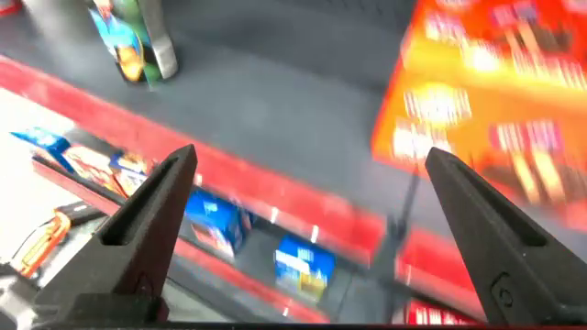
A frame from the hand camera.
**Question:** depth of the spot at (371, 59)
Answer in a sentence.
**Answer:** The photo places the spot at (371, 59) at a depth of 14.1 inches.

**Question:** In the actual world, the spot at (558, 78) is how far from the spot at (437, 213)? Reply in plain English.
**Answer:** Straight-line distance, the spot at (558, 78) to the spot at (437, 213): 4.6 inches.

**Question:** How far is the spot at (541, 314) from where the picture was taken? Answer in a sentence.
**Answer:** Looking through the camera, the spot at (541, 314) is about 2.6 inches away.

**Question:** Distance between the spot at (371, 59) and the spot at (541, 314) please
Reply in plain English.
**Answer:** Straight-line distance, the spot at (371, 59) to the spot at (541, 314): 13.2 inches.

